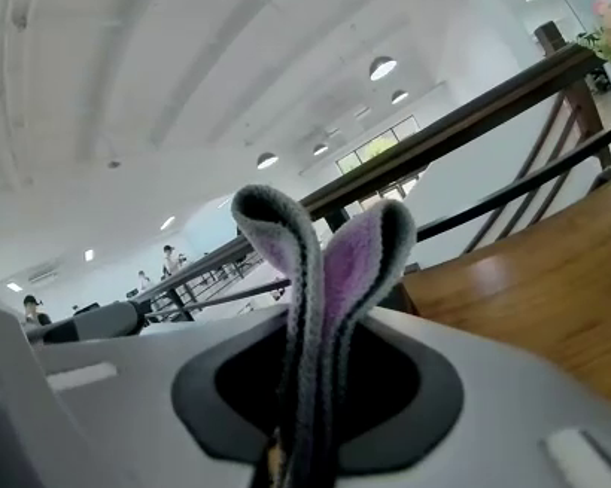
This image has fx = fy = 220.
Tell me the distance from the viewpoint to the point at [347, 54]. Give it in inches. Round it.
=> Roughly 148 in.
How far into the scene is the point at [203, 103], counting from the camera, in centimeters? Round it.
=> Roughly 403 cm.
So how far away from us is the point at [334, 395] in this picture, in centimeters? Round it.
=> Roughly 8 cm.
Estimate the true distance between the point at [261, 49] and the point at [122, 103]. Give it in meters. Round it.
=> Roughly 2.68 m.
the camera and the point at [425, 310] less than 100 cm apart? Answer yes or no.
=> Yes.
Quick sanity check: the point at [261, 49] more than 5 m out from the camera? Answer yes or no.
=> No.
